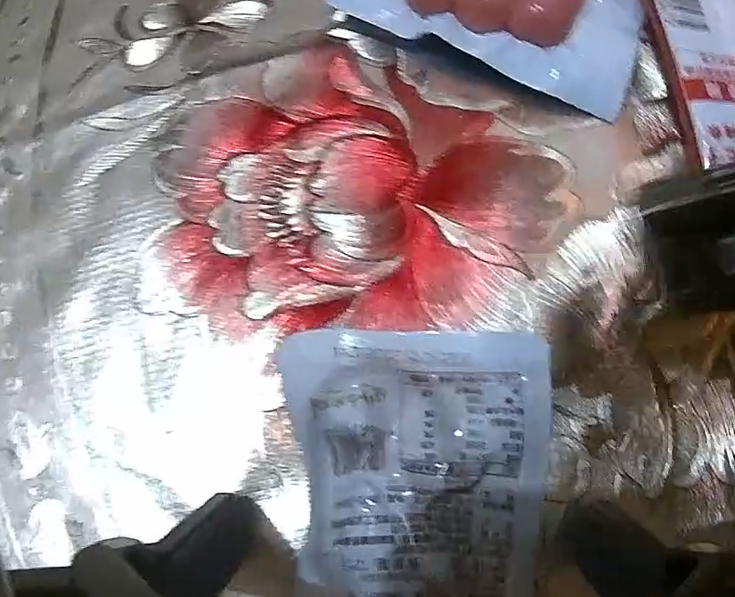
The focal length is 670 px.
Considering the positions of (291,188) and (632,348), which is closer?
(632,348)

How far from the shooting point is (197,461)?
0.521ft

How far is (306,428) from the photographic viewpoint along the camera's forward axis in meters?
0.15

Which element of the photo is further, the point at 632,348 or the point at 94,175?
the point at 94,175

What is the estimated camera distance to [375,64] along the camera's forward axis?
0.19 meters

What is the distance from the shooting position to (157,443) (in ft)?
0.53

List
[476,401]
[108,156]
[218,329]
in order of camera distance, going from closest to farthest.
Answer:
[476,401] → [218,329] → [108,156]

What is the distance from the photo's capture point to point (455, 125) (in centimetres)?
18.1

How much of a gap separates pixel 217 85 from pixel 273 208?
48 mm

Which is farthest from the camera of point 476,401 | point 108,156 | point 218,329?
point 108,156

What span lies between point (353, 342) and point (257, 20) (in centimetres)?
11.5

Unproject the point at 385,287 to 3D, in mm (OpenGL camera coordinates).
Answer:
(4, 3, -168)

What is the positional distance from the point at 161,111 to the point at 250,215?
4.9cm

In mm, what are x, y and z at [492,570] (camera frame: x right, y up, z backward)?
(28, -62, -142)

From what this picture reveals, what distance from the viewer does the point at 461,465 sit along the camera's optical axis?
0.14m

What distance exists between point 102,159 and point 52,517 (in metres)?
0.10

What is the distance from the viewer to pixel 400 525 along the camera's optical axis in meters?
0.14

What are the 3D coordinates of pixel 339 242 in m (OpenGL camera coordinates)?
(-0.007, 0.015, -0.173)

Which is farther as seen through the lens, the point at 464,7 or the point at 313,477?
the point at 464,7

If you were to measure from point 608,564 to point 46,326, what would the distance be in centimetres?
15.5

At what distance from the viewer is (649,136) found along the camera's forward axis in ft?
0.57

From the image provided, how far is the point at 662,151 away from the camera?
174mm

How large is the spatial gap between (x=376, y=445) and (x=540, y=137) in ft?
0.32
